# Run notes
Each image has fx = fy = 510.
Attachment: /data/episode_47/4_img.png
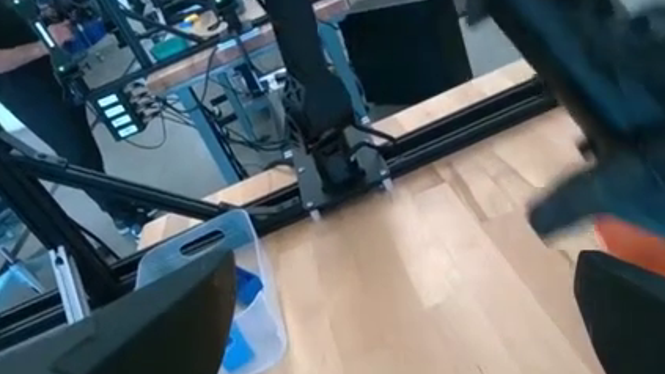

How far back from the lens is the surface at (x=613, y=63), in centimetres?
23.2 centimeters
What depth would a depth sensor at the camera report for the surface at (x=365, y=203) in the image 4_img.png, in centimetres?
67.5 centimeters
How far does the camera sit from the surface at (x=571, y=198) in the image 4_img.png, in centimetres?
23.6 centimeters
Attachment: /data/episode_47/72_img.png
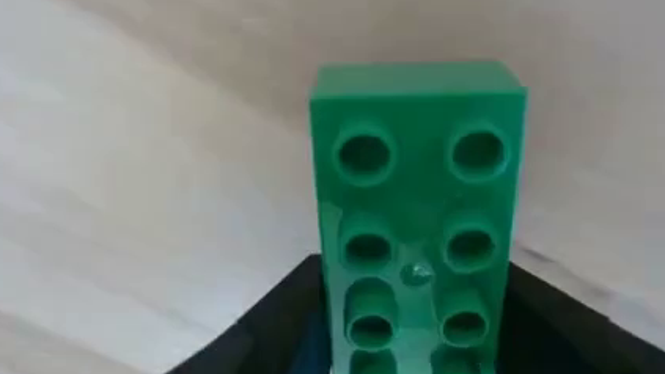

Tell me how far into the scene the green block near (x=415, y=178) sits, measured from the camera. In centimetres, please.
7.5 centimeters
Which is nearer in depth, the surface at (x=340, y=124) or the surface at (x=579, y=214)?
the surface at (x=340, y=124)
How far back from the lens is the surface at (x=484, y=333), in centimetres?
8.3 centimeters
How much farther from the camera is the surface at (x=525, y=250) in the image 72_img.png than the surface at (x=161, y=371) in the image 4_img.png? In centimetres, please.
3.8 centimeters
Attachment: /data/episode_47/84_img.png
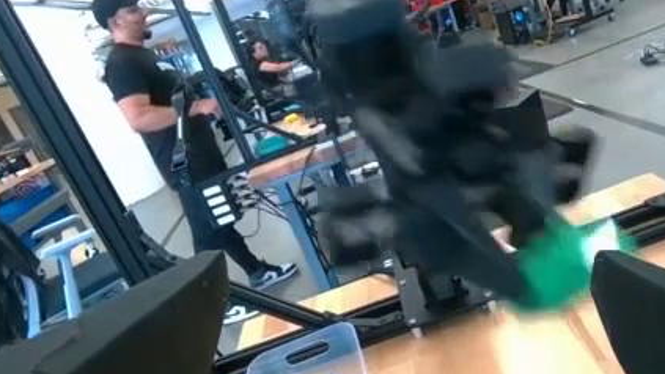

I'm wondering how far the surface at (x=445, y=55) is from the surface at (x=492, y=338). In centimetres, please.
43.6 centimeters
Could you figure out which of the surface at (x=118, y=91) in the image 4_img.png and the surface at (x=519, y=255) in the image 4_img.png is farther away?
the surface at (x=118, y=91) in the image 4_img.png
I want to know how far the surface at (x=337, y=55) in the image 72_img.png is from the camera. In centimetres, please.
10.1 centimeters
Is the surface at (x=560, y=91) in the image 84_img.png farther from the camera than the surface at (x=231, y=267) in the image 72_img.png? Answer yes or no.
yes
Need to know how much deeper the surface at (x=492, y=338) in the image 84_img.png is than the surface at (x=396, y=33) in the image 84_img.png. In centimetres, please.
29.4 centimeters
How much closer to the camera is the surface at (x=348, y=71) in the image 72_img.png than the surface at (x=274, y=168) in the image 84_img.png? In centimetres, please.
184.7 centimeters
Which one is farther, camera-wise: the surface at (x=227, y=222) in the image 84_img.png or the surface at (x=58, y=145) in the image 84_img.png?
the surface at (x=227, y=222) in the image 84_img.png
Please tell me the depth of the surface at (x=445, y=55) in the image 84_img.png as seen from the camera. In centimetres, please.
28.8 centimeters
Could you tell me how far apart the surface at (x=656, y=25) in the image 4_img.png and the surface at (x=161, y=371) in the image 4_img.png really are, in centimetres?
25.9 centimeters
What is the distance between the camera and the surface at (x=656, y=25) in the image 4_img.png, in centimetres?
23.1 centimeters
